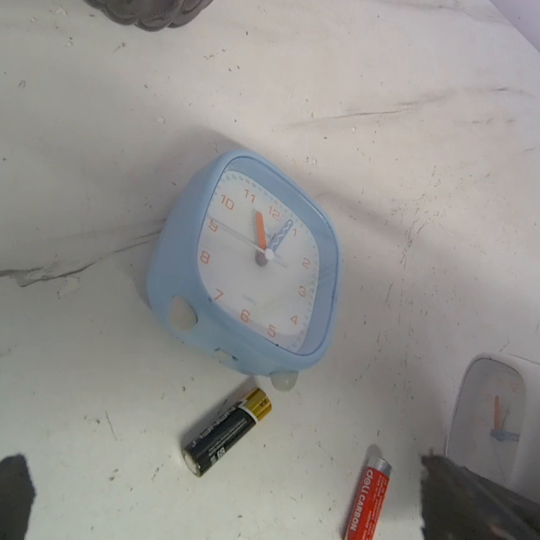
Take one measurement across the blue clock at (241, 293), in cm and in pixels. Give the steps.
True size ≈ 9.5 cm
Edges: (209, 353), (299, 187)
Apparent size = sqrt((299 - 209)^2 + (353 - 187)^2) = 189 px
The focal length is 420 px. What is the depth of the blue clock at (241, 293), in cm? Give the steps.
Depth = focal length * true size / apparent size = 420 * 9.5 / 189 = 21.1 cm
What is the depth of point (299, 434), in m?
0.24
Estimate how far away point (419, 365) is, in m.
0.30
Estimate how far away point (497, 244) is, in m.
0.40
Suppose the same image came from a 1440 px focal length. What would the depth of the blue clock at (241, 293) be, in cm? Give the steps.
Depth = focal length * true size / apparent size = 1440 * 9.5 / 189 = 72.4 cm
